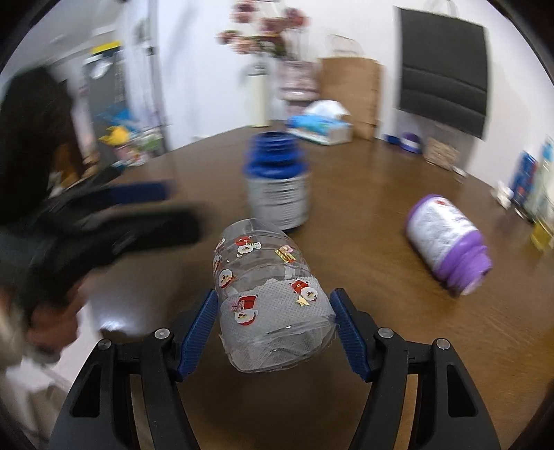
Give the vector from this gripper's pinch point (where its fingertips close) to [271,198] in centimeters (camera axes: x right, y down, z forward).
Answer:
(-0.3, -7.0, 6.9)

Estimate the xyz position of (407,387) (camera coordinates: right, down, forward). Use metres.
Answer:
(0.094, 0.108, 0.098)

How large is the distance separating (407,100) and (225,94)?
0.87 m

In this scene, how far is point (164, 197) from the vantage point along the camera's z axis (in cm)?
17.1

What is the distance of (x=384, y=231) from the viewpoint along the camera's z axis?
22.7 cm

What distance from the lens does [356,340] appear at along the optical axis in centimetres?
7.4

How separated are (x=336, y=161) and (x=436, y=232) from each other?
0.931 ft

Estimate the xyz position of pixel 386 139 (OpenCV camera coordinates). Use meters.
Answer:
(0.355, -0.300, 0.554)

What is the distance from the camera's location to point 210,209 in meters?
0.27

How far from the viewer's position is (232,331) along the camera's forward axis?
89 mm

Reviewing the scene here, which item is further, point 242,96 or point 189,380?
point 242,96

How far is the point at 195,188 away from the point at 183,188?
0.91 inches

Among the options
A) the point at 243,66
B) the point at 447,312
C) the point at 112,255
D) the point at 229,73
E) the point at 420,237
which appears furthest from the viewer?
the point at 229,73

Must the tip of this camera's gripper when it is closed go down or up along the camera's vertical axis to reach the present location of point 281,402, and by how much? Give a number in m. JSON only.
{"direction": "down", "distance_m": 0.070}

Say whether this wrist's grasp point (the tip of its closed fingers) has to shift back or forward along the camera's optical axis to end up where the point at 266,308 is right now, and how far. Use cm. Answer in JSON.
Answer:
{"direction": "back", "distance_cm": 3.7}

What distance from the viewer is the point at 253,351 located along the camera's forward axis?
86mm

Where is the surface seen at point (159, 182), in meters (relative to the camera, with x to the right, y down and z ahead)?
(-0.101, -0.046, 0.165)

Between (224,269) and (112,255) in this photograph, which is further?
(224,269)

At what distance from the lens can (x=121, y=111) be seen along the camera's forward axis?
1679 mm

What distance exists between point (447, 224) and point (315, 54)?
2.388 ft

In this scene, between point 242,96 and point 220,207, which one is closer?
point 220,207

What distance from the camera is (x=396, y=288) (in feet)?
0.54

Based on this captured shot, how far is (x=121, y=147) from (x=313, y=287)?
2553 mm

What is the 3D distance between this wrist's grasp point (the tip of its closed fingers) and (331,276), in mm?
73

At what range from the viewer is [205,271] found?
19.2 cm

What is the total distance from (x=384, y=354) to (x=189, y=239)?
9.2 cm

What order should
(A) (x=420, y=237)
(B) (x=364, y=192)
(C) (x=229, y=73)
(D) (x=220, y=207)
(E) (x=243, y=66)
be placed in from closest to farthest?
(A) (x=420, y=237) < (D) (x=220, y=207) < (B) (x=364, y=192) < (E) (x=243, y=66) < (C) (x=229, y=73)
